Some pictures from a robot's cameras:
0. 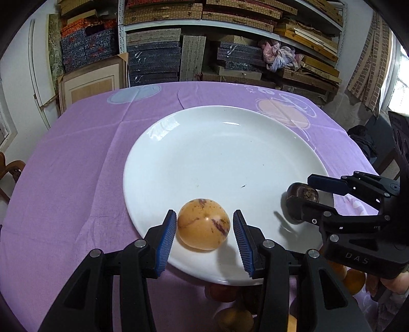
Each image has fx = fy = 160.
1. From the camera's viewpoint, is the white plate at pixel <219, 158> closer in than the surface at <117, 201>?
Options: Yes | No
No
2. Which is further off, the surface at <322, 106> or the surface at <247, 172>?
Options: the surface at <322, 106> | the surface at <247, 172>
the surface at <322, 106>
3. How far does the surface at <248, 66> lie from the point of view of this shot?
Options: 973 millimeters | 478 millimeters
973 millimeters
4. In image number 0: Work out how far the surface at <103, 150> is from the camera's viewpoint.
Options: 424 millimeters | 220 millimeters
220 millimeters
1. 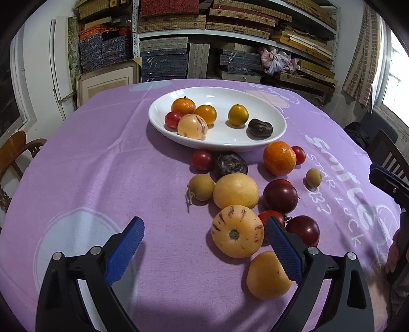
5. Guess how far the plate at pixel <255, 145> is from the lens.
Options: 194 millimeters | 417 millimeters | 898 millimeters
194 millimeters
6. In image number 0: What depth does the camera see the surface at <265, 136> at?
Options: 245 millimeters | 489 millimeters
245 millimeters
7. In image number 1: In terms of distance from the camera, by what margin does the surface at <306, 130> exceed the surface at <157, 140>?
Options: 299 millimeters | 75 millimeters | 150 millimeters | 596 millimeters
75 millimeters
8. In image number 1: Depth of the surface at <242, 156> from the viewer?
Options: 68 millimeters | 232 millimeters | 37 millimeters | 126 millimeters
232 millimeters
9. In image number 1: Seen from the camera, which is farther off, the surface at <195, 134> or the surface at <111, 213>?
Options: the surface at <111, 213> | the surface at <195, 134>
the surface at <195, 134>
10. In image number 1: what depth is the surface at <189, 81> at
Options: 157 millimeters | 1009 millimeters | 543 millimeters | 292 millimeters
543 millimeters
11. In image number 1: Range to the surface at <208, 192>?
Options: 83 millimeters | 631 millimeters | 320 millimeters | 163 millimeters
163 millimeters
